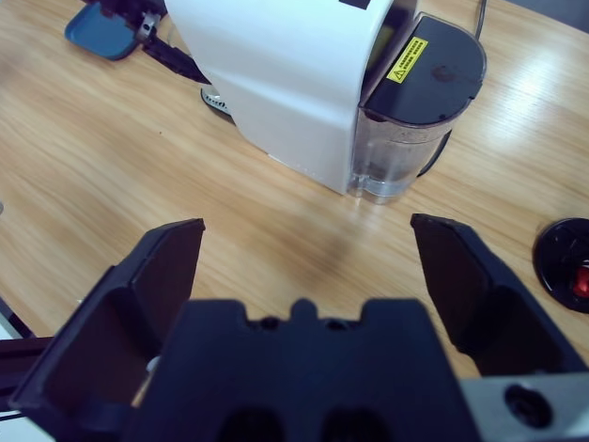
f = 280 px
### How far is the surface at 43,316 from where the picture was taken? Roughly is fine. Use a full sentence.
The surface at 43,316 appears at a camera distance of 15 inches.

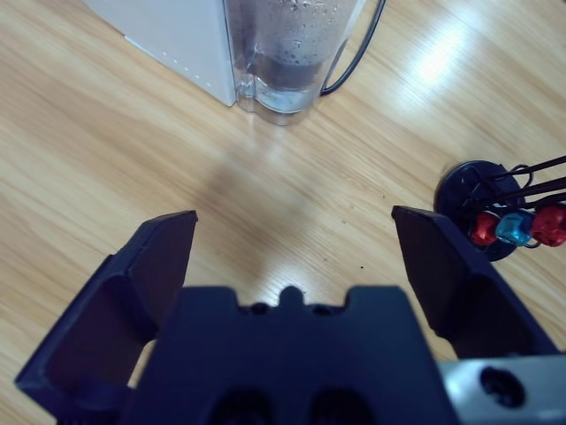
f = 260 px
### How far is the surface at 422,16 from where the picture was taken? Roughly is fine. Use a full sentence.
The surface at 422,16 appears at a camera distance of 12 inches.

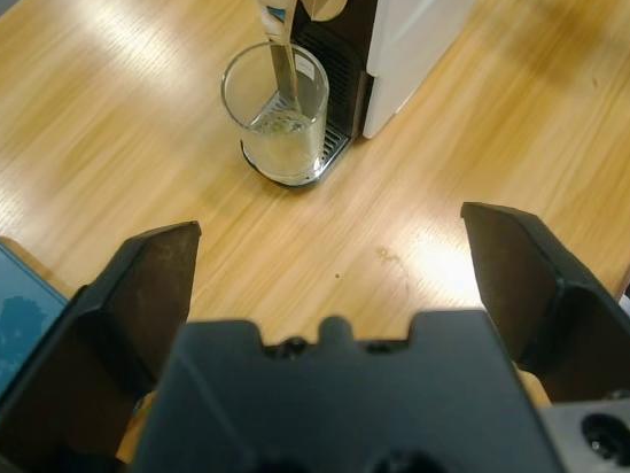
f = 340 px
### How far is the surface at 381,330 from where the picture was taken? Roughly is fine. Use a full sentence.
The surface at 381,330 appears at a camera distance of 12 inches.

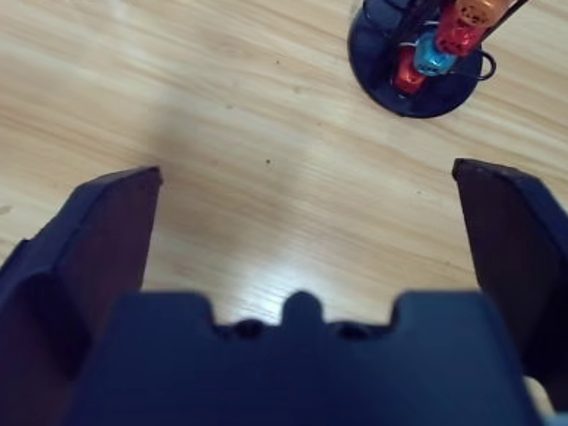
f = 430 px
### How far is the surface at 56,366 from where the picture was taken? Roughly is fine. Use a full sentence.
The surface at 56,366 appears at a camera distance of 3 inches.

